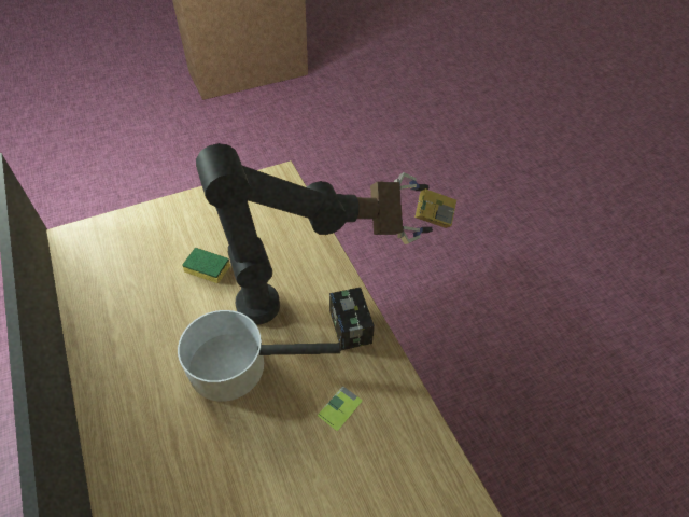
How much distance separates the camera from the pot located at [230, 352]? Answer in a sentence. The pot located at [230, 352] lies at roughly 1.22 m from the camera.
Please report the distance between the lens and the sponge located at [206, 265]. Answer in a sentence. From where the picture was taken, the sponge located at [206, 265] is about 1.34 m away.
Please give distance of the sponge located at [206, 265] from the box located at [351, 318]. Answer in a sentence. The sponge located at [206, 265] and the box located at [351, 318] are 0.40 m apart.
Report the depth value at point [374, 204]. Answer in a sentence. Relative to the camera, point [374, 204] sits at a depth of 1.18 m.
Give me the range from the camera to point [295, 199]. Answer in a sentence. Along the camera's viewing axis, point [295, 199] is 1.06 m out.
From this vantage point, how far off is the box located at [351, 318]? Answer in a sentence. The box located at [351, 318] appears at a camera distance of 1.20 m.
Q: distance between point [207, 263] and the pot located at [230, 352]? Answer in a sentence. In the real scene, point [207, 263] and the pot located at [230, 352] are separated by 0.25 m, point to point.
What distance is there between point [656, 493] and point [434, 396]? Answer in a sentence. The straight-line distance between point [656, 493] and point [434, 396] is 0.71 m.
